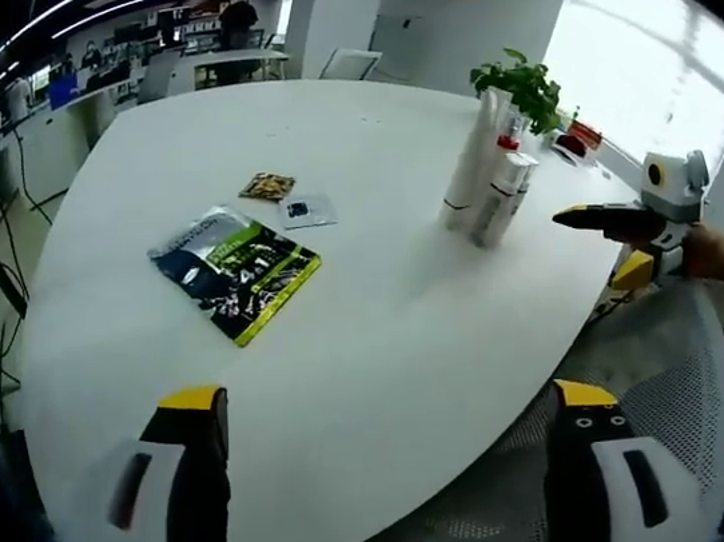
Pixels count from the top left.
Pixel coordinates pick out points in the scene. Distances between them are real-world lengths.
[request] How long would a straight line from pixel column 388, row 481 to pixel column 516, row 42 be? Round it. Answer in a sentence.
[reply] The distance separating pixel column 388, row 481 and pixel column 516, row 42 is roughly 2.96 metres.
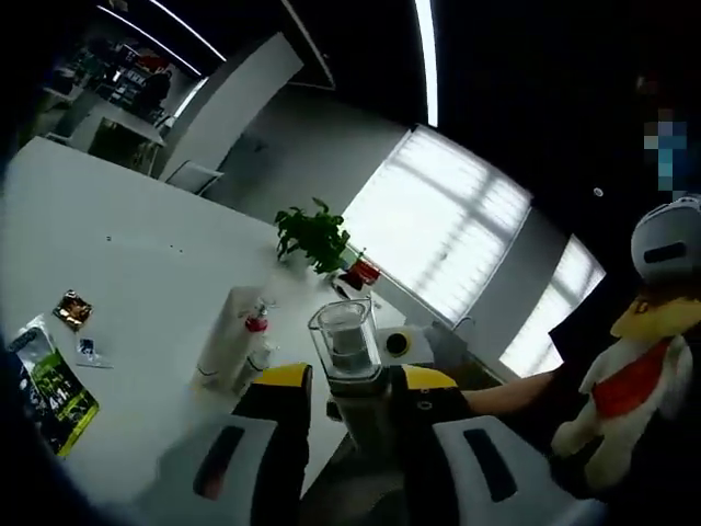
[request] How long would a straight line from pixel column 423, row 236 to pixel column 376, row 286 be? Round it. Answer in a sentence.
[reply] The distance separating pixel column 423, row 236 and pixel column 376, row 286 is roughly 0.75 metres.
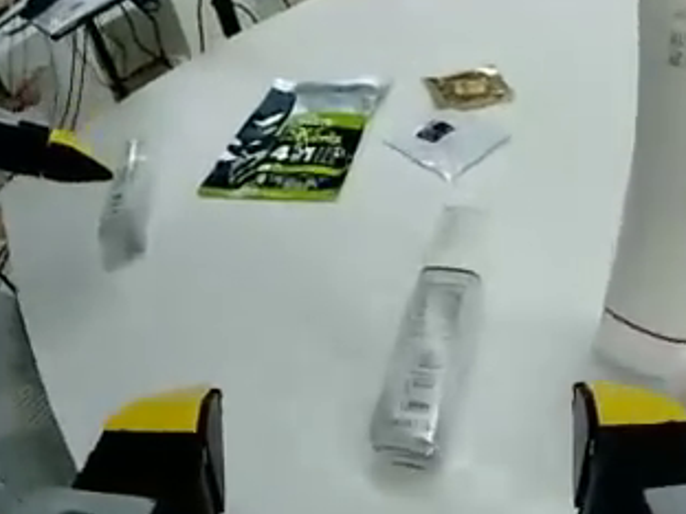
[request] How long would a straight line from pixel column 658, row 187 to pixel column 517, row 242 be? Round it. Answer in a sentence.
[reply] The distance separating pixel column 658, row 187 and pixel column 517, row 242 is roughly 0.13 metres.
